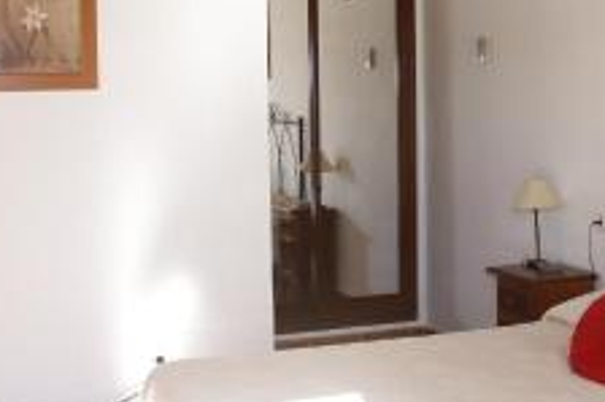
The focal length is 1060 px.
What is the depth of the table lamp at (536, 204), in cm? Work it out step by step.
Edge pixels: (550, 179), (528, 266)
Actual size ≈ 38.4 cm
Size in the image = sqrt((550 - 528)^2 + (266 - 179)^2) = 90 px
Distance = focal length * actual size / size in the image = 1060 * 38.4 / 90 = 452.3 cm
